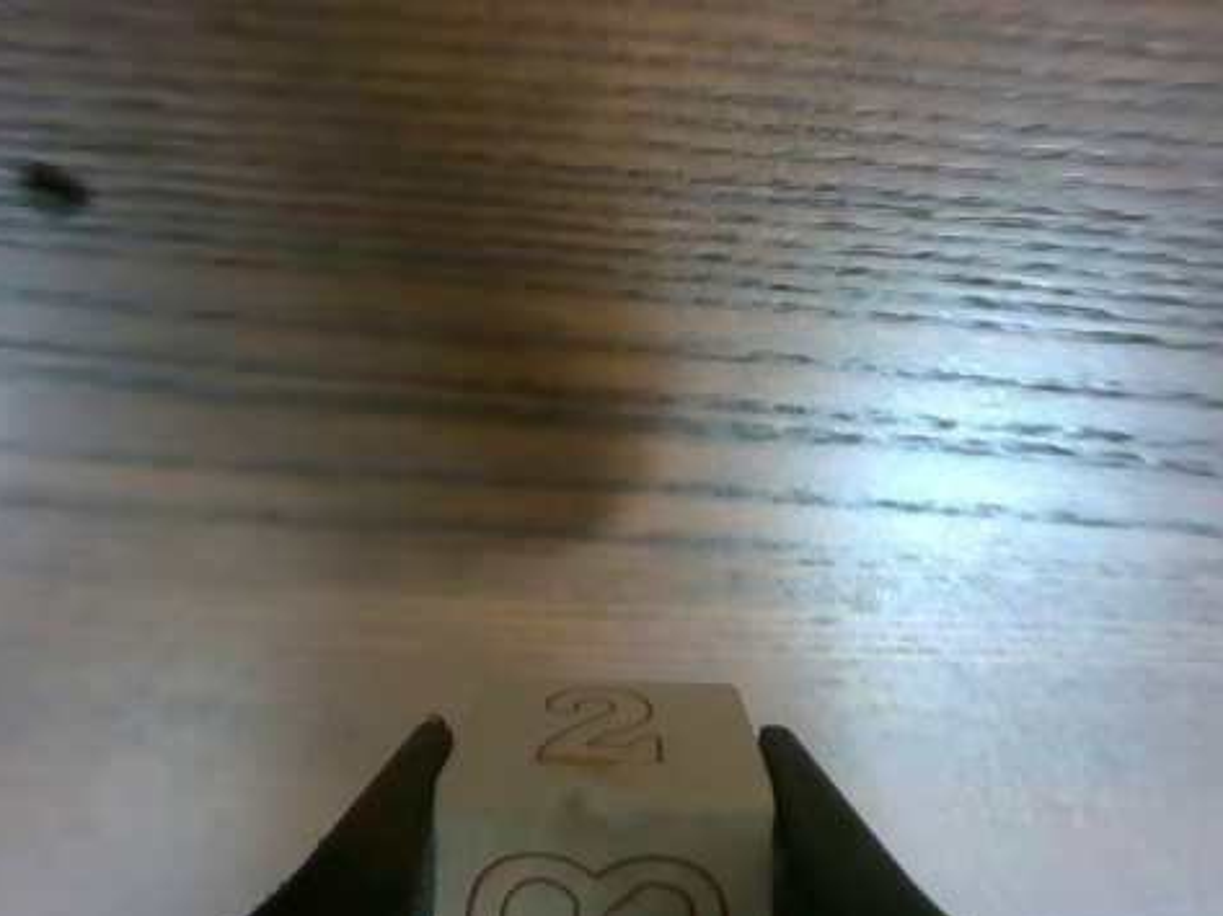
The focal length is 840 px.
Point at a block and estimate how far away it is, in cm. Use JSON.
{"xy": [603, 793], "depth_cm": 7.3}
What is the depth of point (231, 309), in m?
0.09
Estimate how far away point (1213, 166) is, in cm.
8.6
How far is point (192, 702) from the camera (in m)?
0.14
